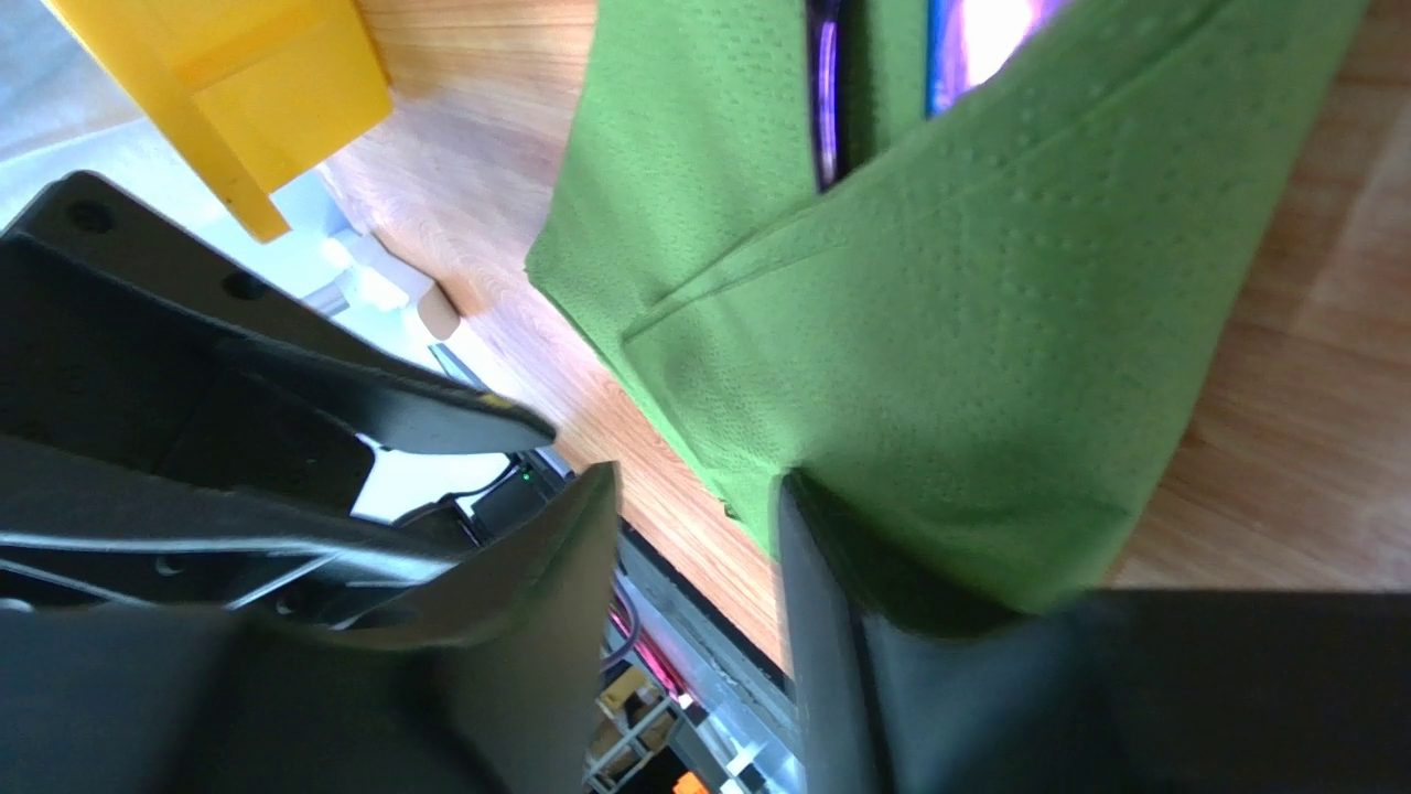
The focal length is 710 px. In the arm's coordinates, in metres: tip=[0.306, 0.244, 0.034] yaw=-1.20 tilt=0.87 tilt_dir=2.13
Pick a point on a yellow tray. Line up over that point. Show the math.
Yellow tray: pixel (251, 75)
Where the gripper would land: (744, 436)
Gap right in the image ≈ -0.164 m
Gap up in the image ≈ 0.019 m
Image right, in the arm's axes = (cos(yaw), sin(yaw)) = (cos(-1.20), sin(-1.20)) = (0.362, -0.932)
Image up, in the arm's axes = (-sin(yaw), cos(yaw)) = (0.932, 0.362)
Move = gap right * image right + gap up * image up = -0.164 * (0.362, -0.932) + 0.019 * (0.932, 0.362) = (-0.042, 0.160) m
New position = tip + move = (0.306, 0.244) + (-0.042, 0.160) = (0.264, 0.404) m
Length of the move = sqrt((-0.042)^2 + 0.160^2) = 0.165 m
Lined up to begin with (within 0.02 m)? 0.165 >= 0.02, so no
